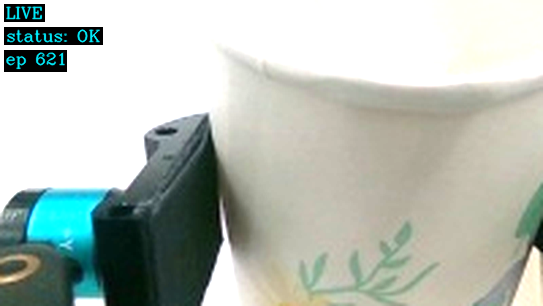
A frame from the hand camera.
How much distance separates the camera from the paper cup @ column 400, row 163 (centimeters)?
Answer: 6.8 cm
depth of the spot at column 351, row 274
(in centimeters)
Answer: 7.9 cm
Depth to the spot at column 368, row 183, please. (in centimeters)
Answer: 7.0 cm
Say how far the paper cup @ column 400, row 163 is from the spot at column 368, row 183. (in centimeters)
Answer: 0.5 cm
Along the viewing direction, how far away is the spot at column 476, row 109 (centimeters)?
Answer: 6.3 cm
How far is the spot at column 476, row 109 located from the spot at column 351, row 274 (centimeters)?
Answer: 2.9 cm
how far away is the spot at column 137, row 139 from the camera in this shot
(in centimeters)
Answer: 22.3 cm
